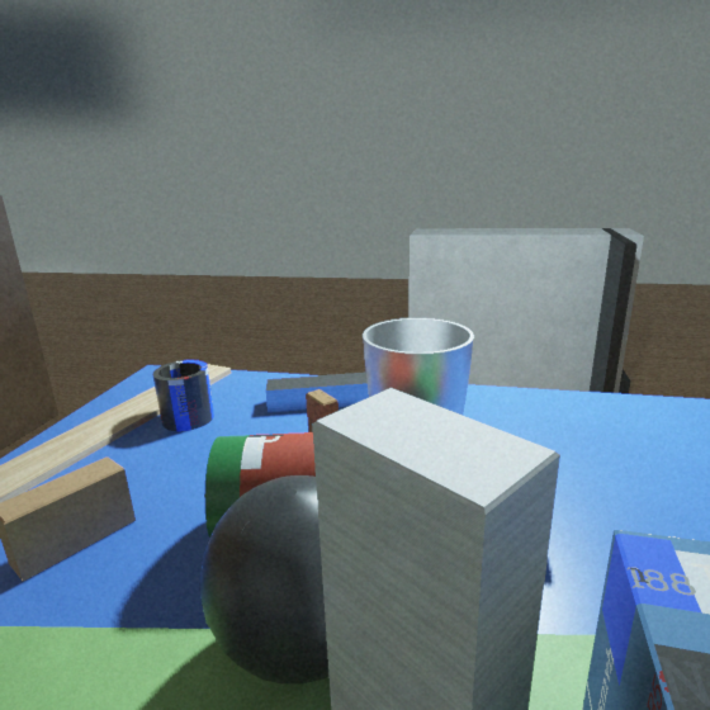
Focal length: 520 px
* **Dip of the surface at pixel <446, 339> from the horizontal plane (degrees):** 87
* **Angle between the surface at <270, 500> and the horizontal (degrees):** 10
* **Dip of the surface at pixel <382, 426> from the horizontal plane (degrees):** 0
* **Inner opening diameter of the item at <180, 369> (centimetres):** 2.9
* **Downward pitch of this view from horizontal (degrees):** 21
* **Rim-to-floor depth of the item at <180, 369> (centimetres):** 2.9
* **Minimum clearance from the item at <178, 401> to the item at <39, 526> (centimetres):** 8.2
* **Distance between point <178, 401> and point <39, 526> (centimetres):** 12.7
